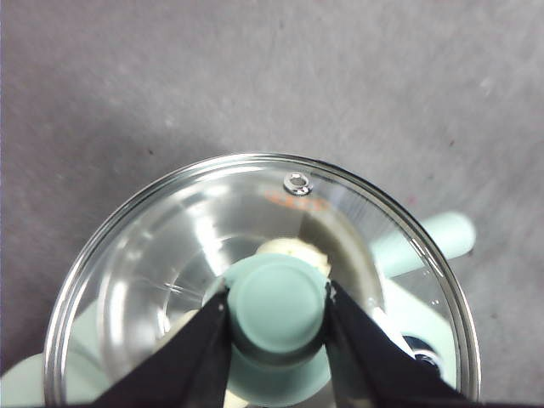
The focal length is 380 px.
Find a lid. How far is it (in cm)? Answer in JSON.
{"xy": [299, 214], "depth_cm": 18.3}
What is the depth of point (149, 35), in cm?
44.1
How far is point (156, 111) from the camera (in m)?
0.406
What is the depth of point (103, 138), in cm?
38.9
